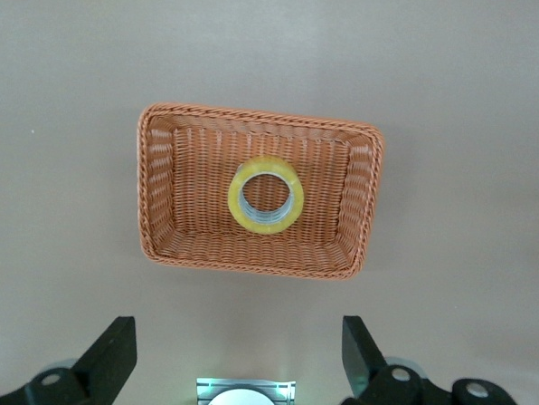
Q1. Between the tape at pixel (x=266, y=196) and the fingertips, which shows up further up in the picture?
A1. the tape at pixel (x=266, y=196)

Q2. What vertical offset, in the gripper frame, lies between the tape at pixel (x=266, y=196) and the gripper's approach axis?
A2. up 1.9 cm

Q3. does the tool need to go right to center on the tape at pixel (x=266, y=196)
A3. yes

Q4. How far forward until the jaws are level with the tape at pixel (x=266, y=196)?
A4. 40.6 cm

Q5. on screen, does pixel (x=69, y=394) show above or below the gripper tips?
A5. below

